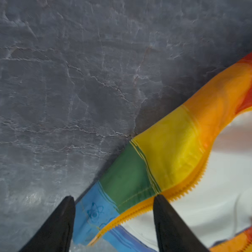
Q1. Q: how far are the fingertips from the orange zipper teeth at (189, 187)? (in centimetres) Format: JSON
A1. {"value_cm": 6.4}

